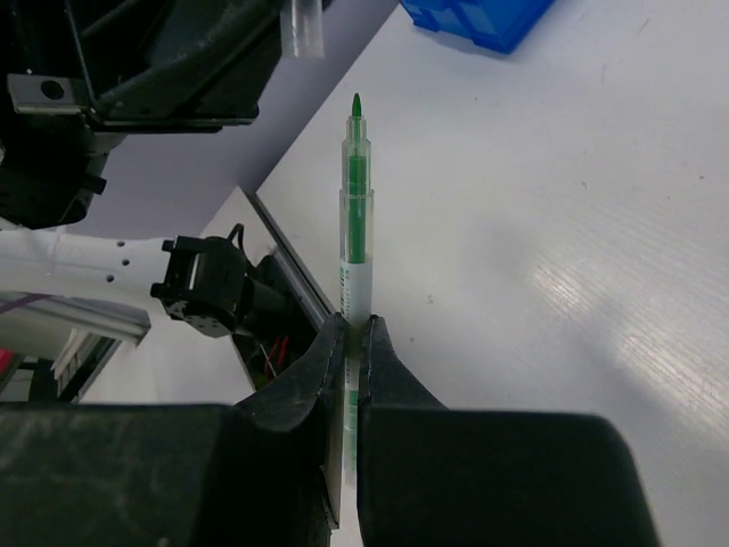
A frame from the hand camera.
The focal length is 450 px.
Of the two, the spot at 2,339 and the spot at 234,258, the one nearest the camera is the spot at 234,258.
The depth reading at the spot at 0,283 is 14.9 inches.
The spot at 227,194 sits 28.6 inches from the camera.
